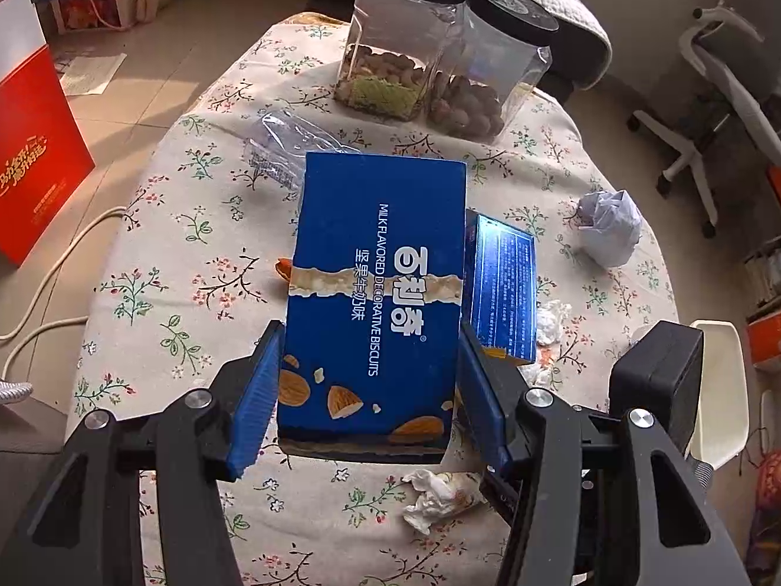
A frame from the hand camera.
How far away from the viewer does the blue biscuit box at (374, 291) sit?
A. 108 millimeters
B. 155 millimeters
A.
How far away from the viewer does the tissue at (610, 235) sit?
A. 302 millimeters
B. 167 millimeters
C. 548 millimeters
A.
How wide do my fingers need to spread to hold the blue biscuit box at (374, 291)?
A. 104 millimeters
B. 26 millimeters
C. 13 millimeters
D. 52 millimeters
D.
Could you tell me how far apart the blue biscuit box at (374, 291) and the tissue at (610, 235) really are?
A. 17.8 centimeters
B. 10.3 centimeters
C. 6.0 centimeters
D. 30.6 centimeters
D.
